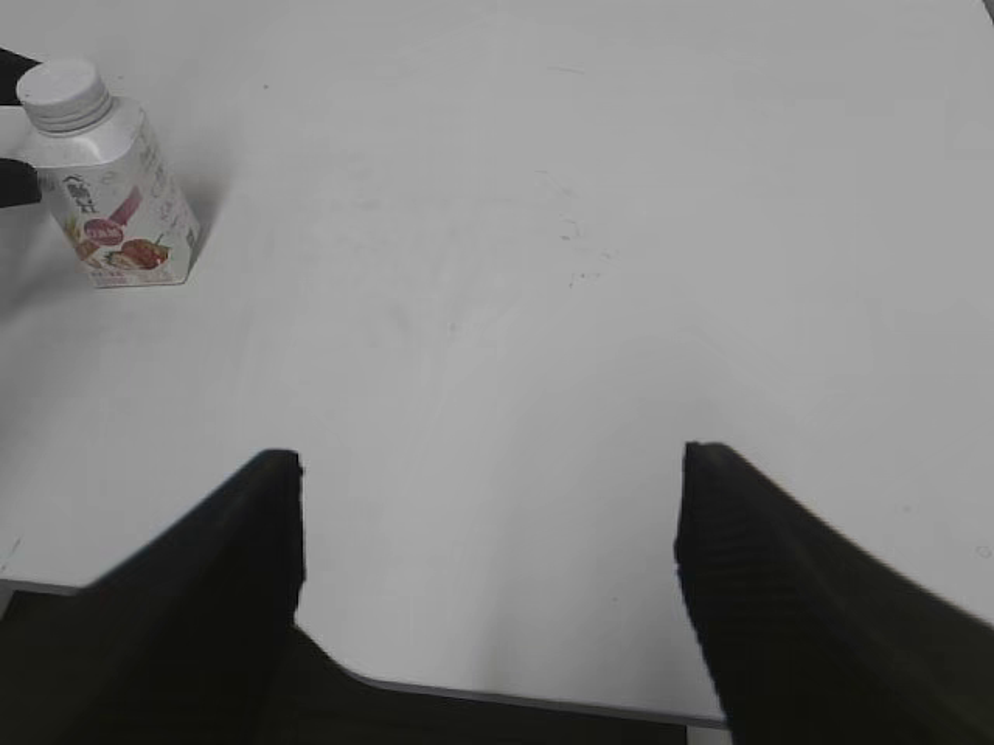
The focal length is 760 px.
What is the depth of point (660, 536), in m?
0.337
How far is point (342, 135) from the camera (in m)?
0.518
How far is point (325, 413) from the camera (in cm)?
38.3
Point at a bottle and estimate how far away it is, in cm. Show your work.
Location: (114, 193)
Edge pixels: (45, 62), (156, 284)
Span in pixels = √((156 − 45)² + (284 − 62)²) = 248 px
Physical span ≈ 12.4 cm
Distance = focal length × physical span ÷ span in pixels = 760 × 12.4 ÷ 248 = 38.0 cm
